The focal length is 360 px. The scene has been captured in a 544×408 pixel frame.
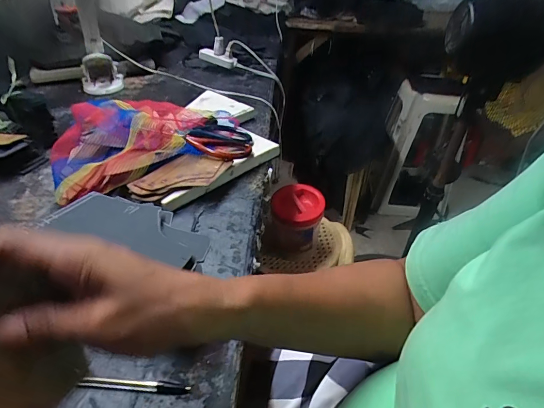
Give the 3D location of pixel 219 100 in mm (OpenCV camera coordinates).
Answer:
(-107, -214, 734)

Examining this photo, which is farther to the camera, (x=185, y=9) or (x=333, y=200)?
(x=333, y=200)

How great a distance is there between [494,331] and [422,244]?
153mm

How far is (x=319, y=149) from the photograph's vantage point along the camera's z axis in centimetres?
133.7

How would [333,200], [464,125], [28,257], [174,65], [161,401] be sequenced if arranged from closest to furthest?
[28,257], [161,401], [464,125], [174,65], [333,200]

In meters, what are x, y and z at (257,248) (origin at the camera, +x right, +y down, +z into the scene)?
(-0.018, 0.056, 0.444)

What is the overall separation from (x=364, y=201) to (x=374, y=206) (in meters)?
0.06

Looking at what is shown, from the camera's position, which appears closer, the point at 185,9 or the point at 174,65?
the point at 174,65

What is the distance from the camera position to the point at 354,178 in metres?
1.48

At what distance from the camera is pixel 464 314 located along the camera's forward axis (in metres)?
0.18

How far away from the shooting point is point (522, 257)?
17.6cm

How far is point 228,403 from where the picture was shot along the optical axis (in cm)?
28.9

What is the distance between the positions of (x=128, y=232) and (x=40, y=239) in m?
0.15

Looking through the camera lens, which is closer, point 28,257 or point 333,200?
point 28,257

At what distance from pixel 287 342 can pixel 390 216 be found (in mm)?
1544

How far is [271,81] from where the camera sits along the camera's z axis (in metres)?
0.87

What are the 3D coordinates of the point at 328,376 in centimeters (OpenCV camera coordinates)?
(5.7, 17.4, 36.1)

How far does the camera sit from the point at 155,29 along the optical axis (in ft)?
3.09

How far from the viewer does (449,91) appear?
1.31 m

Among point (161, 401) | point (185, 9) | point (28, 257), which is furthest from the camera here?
point (185, 9)

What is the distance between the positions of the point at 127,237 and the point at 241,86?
0.59 metres

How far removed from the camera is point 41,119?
580 millimetres

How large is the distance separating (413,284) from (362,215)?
4.698 ft
